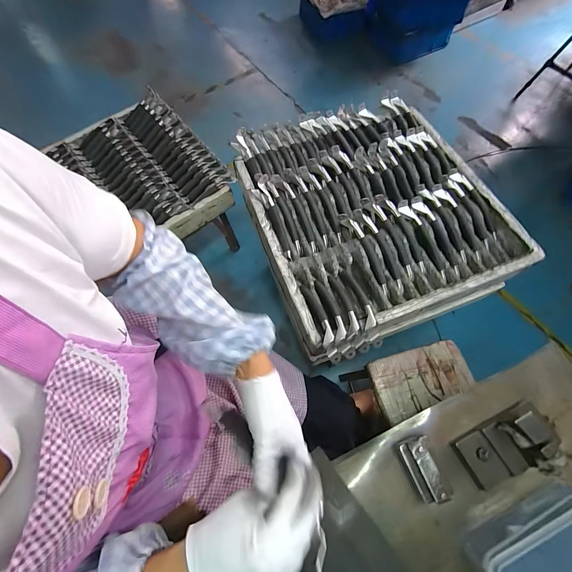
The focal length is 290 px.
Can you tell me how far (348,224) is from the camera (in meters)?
0.661

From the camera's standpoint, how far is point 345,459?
425 mm

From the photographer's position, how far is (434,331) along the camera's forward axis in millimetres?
1271

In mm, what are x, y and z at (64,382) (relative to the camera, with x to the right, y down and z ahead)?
(-161, 70, 214)

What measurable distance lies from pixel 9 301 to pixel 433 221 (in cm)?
73.3

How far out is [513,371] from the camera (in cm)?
46.4

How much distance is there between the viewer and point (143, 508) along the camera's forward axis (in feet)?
1.251

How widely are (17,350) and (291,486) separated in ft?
0.841

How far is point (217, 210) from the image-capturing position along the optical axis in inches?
36.70

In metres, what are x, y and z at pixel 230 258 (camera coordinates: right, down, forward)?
(-0.283, -0.140, 1.500)

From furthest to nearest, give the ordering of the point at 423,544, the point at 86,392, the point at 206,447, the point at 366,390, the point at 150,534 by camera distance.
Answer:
the point at 366,390 → the point at 206,447 → the point at 423,544 → the point at 150,534 → the point at 86,392

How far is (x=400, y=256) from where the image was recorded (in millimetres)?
665

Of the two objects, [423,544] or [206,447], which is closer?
[423,544]

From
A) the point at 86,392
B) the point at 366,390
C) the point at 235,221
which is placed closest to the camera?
the point at 86,392

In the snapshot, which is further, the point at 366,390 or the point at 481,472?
the point at 366,390

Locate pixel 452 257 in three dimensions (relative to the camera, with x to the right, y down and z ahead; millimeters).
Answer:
(382, -66, 671)

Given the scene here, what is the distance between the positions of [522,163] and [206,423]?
7.155 feet

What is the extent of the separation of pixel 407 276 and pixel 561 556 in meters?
0.461

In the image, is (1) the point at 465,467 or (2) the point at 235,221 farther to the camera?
(2) the point at 235,221

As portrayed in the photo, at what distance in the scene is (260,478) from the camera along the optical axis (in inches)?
10.97

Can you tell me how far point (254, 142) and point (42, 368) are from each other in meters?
0.721

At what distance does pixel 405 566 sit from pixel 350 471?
0.120 m

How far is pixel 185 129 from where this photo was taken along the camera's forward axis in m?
0.998
